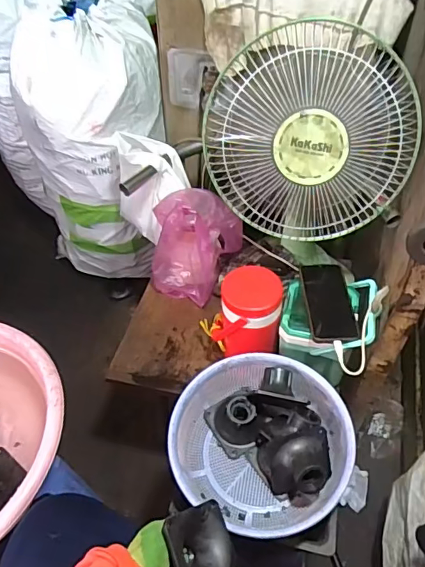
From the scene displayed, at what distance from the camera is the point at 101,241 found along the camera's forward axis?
143.6cm

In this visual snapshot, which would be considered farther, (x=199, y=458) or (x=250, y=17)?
(x=250, y=17)

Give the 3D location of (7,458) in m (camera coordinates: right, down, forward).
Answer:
(-0.338, 0.289, 0.796)

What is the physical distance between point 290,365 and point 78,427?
927mm

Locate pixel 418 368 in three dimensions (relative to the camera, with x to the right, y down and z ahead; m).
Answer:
(0.543, 0.224, 1.252)

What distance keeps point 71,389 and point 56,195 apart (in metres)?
0.59

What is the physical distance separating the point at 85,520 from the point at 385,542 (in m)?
0.68

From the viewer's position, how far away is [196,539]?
22.68 inches

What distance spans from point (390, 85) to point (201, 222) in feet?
1.30

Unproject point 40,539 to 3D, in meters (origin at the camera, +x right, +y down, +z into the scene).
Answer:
(-0.205, 0.306, 0.576)

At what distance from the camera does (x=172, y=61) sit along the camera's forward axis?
44.75 inches

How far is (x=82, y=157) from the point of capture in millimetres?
1180

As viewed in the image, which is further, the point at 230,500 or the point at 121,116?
the point at 121,116

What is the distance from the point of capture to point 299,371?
0.77 meters

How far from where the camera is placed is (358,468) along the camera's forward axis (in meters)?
1.20

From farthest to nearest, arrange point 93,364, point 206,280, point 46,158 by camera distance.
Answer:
point 93,364 → point 46,158 → point 206,280

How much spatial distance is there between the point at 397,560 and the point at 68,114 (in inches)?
45.65

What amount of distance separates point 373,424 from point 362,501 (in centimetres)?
19.0

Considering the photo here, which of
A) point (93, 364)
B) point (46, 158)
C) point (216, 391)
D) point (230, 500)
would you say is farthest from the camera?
point (93, 364)

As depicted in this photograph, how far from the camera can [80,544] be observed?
0.57 m

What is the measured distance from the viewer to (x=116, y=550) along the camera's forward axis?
1.698ft

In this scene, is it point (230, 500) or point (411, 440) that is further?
point (411, 440)

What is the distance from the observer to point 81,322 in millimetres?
1546
